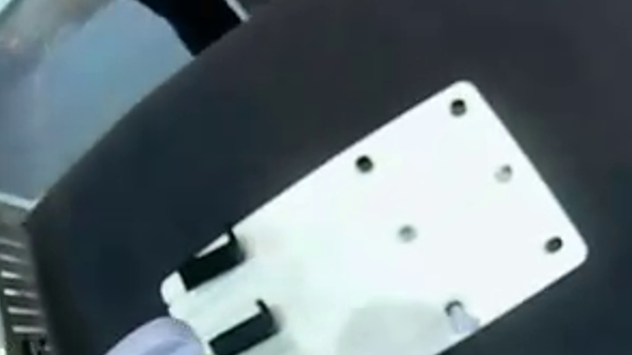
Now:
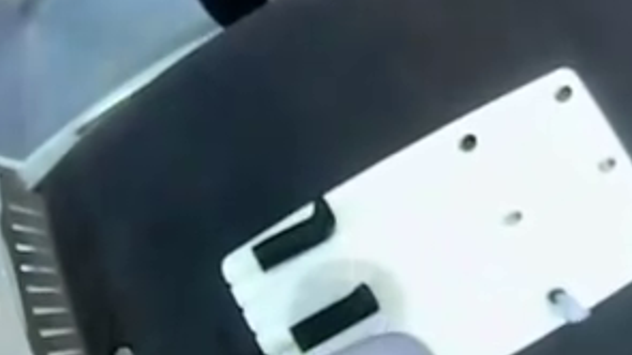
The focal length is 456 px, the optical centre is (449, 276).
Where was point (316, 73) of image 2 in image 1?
[238, 111]
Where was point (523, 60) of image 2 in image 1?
[426, 79]
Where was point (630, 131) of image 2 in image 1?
[533, 139]
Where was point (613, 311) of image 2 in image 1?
[515, 322]
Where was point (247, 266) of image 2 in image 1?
[177, 289]
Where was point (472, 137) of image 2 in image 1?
[366, 159]
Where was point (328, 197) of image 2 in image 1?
[239, 226]
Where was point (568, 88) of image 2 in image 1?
[462, 101]
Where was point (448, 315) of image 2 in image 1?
[349, 330]
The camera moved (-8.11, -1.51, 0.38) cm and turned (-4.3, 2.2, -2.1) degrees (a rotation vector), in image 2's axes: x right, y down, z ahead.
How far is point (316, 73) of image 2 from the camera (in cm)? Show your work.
Match in image 1: (238, 111)
Lens distortion: too large to triangulate
Estimated depth ≈ 31.0 cm
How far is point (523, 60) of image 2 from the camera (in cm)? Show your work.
Match in image 1: (426, 79)
Lens distortion: too large to triangulate
Estimated depth ≈ 31.0 cm
